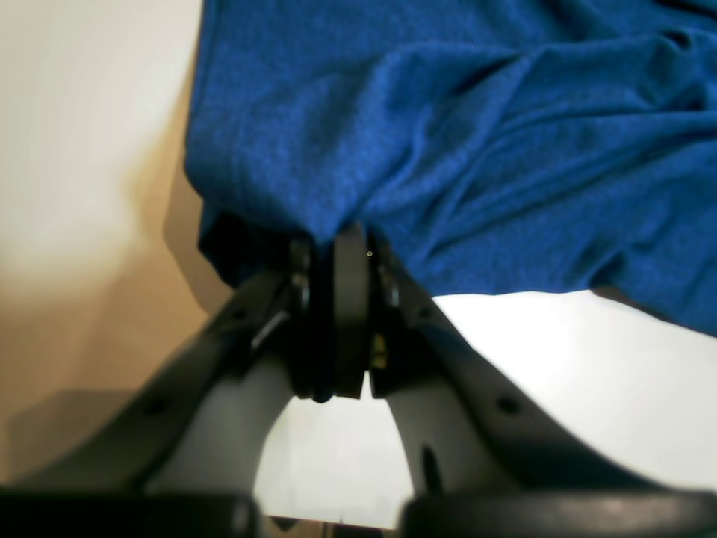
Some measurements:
> Is the spot at (687, 298) further back in the scene than the spot at (445, 421)? Return JSON.
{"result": true}
> Which one's further back, the spot at (526, 457) or the spot at (248, 373)? Return JSON.
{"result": "spot at (248, 373)"}
> From the camera's point of view, which is nearer: the spot at (548, 221) or the spot at (444, 339)? Return JSON.
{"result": "spot at (444, 339)"}
> what depth is the spot at (278, 500) at
Give it in cm. Return JSON.
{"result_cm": 15.8}
> Roughly how far is the spot at (526, 457) from the spot at (444, 339) in the actual scene (cm)? Return JSON.
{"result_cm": 2.7}
> Give the 3D distance separating the spot at (248, 373) and the spot at (278, 500). Give it in cm. Return JSON.
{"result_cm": 10.9}
